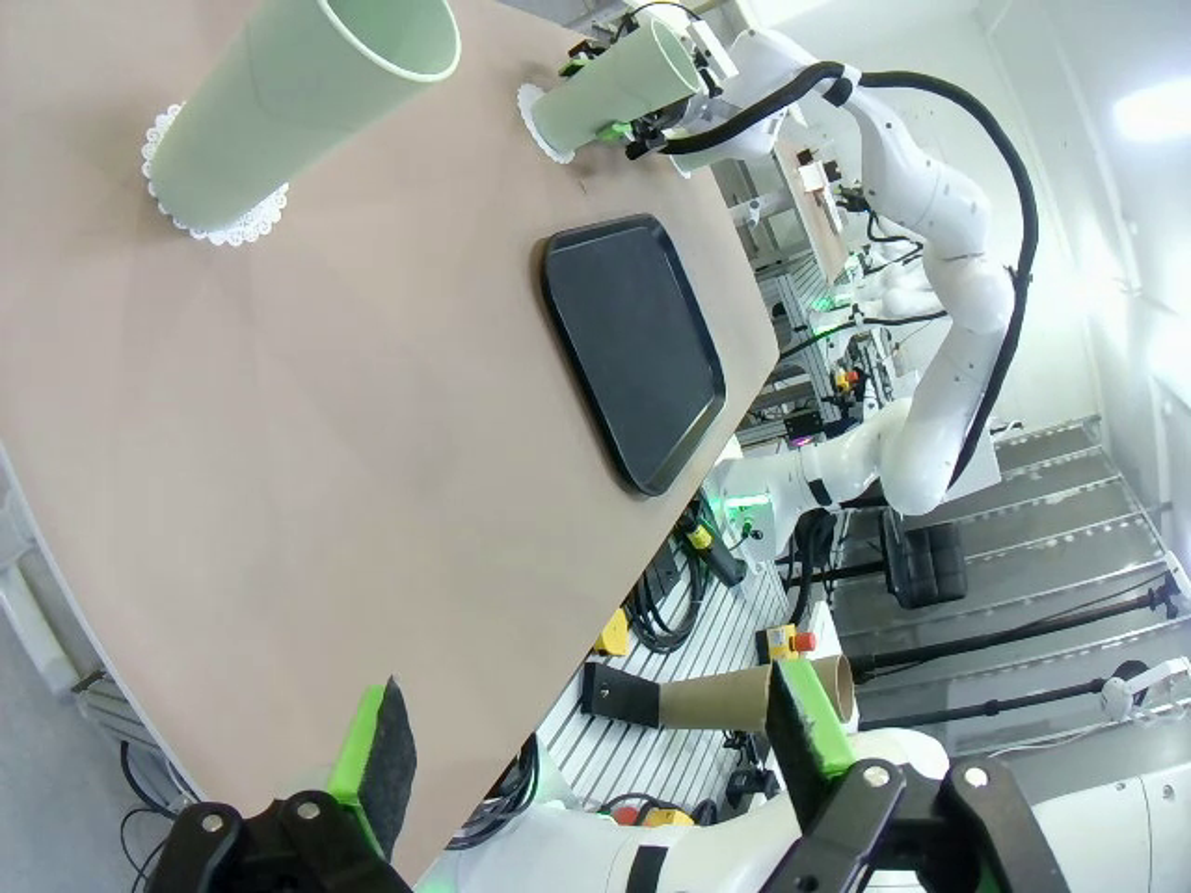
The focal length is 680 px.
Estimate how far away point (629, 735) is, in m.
0.769
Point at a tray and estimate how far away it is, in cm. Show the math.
Location: (633, 343)
Edges: (588, 227), (688, 459)
Size in pixels = sqrt((688 - 588)**2 + (459 - 227)**2) = 253 px
Actual size ~ 26.5 cm
Depth = focal length * actual size / size in pixels = 680 * 26.5 / 253 = 71.2 cm
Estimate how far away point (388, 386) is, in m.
0.398
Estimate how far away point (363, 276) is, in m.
0.398
